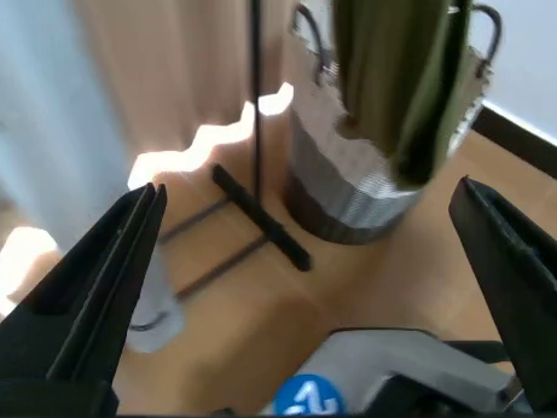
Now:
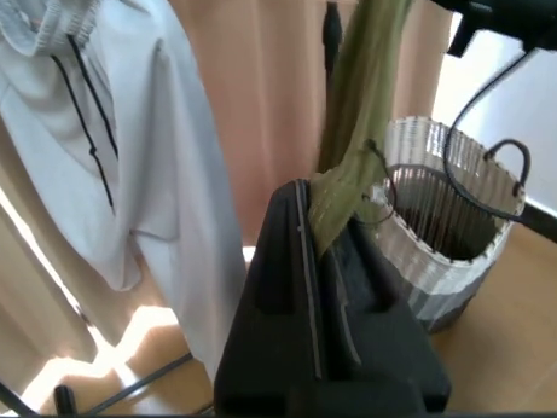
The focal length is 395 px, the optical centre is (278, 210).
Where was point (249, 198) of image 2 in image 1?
[152, 85]
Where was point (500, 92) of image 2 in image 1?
out of view
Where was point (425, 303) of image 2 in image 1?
[370, 208]
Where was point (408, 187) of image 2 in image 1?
hidden
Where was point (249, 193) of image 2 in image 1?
[152, 78]
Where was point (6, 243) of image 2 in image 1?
out of view
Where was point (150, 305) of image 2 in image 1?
[31, 225]
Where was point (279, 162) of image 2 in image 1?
[190, 36]
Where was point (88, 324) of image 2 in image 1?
out of view
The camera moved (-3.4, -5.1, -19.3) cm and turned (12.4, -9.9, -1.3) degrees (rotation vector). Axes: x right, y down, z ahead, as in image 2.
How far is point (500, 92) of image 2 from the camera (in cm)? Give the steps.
Match in image 1: out of view, so can't triangulate
Depth ≈ 130.4 cm
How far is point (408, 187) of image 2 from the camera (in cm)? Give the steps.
Match in image 1: hidden, so can't triangulate
Depth ≈ 125.0 cm
